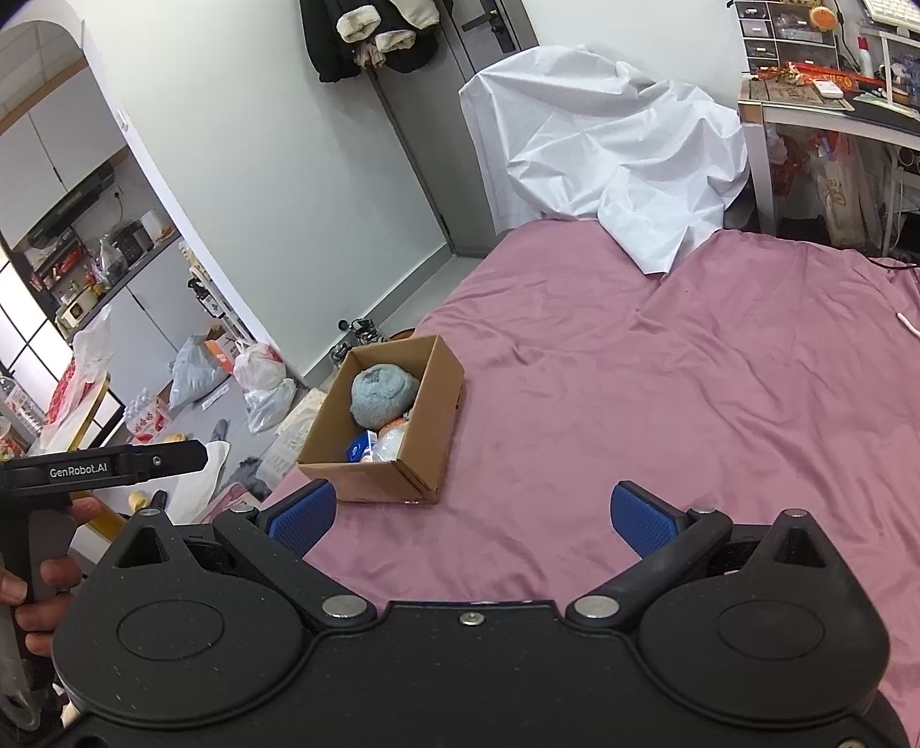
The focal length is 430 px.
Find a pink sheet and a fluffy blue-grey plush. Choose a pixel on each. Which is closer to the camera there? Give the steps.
Pink sheet: pixel (752, 382), depth ~ 40.3 cm
Fluffy blue-grey plush: pixel (384, 390), depth ~ 55.0 cm
Depths: 40.3 < 55.0
Closer to the camera: pink sheet
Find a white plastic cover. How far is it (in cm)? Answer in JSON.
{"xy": [573, 133], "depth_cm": 84.5}
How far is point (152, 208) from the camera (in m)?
2.017
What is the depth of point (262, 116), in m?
1.167
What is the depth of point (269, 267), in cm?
137.4
